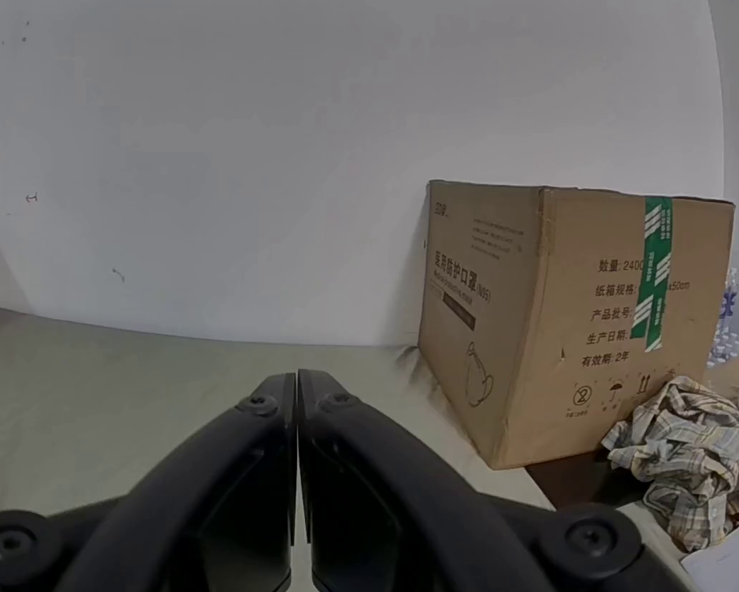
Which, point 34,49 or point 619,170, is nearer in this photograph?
point 34,49

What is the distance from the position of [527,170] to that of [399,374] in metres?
0.718

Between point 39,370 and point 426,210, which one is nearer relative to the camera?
point 39,370

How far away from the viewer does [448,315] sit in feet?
3.297

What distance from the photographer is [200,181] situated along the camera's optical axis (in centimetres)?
104.6

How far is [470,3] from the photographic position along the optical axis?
0.999 meters

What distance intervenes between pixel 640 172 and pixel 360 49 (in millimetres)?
1085

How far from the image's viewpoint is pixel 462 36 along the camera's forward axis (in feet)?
3.374

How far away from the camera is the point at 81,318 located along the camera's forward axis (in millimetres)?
1111

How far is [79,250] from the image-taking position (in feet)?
3.437

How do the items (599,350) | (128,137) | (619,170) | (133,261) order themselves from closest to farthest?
(599,350) → (128,137) → (133,261) → (619,170)

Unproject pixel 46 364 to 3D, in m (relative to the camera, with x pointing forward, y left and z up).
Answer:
(0.802, 0.784, -0.221)

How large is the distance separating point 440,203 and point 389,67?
41.6 cm

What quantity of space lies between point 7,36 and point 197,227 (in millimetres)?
1009

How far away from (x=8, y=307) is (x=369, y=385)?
1.257 metres

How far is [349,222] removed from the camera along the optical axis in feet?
3.746

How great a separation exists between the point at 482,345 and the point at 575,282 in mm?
243

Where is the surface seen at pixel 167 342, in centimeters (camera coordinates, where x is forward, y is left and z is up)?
(108.4, 57.3, -15.5)

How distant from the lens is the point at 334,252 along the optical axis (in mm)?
1160

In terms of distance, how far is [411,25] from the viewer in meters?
1.000

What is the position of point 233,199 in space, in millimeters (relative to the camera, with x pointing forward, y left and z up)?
(1075, 381, 264)

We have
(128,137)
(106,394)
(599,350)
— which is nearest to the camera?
(599,350)

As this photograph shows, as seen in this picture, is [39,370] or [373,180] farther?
[373,180]
